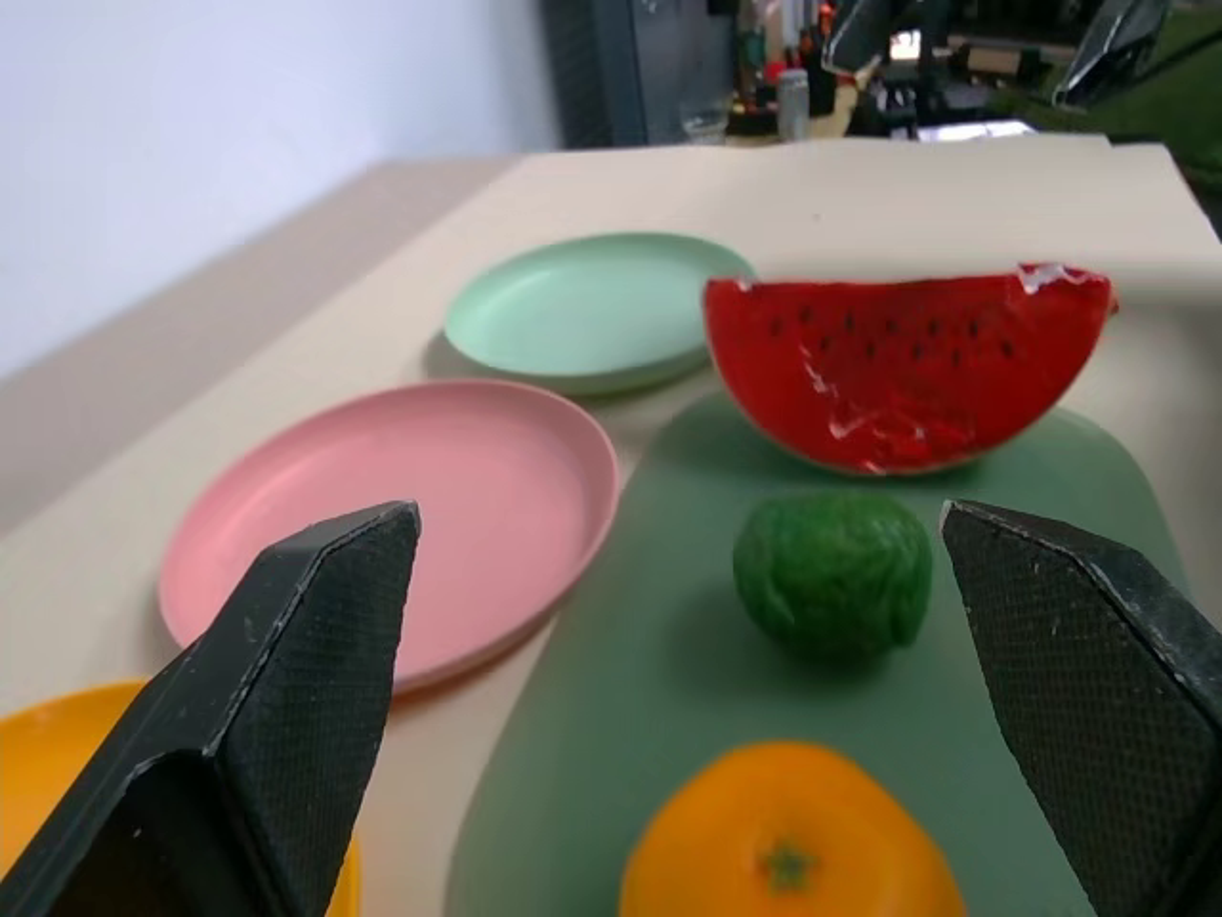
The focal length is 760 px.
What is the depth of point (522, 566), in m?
0.300
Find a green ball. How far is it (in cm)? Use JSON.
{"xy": [833, 568], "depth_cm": 21.7}
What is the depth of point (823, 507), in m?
0.234
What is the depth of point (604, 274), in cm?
52.6
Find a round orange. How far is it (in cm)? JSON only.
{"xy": [783, 830], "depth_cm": 14.7}
